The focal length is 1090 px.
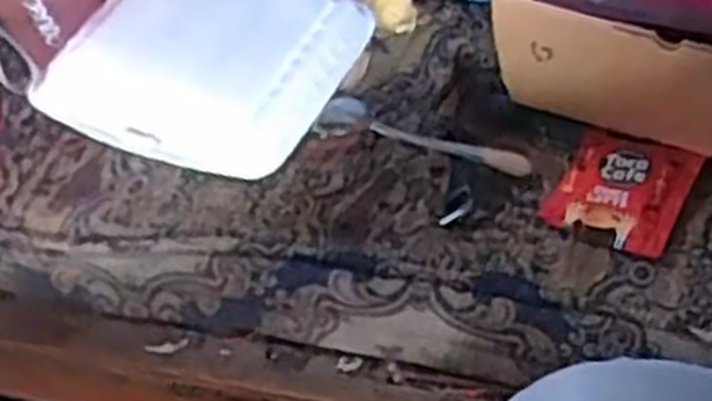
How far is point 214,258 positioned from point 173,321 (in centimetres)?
6.1

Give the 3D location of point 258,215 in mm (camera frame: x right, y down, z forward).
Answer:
(-64, 11, 763)

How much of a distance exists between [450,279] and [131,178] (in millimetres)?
246

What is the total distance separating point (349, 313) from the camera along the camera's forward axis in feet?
2.358

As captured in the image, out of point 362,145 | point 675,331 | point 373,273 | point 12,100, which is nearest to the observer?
point 675,331

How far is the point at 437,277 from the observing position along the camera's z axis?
0.697 metres

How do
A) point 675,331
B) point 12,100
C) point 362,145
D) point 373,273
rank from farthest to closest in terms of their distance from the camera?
point 12,100
point 362,145
point 373,273
point 675,331

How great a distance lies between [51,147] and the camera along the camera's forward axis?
0.842m

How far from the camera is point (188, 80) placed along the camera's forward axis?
747 millimetres

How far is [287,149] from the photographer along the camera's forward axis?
73.8cm

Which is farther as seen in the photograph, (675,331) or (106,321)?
(106,321)

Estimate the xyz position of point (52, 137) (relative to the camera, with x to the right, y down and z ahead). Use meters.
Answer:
(-0.215, -0.045, 0.847)

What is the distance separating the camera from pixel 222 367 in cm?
76.4

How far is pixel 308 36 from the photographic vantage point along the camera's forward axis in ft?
2.562

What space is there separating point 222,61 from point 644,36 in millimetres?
281

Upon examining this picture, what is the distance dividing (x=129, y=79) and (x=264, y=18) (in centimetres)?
10.5

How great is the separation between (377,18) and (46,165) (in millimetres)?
259

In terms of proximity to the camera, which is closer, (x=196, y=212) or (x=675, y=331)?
(x=675, y=331)

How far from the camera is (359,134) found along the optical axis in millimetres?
782

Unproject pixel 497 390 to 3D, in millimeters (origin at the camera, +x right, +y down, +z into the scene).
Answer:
(91, 122, 697)

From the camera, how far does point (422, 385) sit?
28.30 inches

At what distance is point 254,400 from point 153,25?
0.852ft

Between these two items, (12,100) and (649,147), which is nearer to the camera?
(649,147)
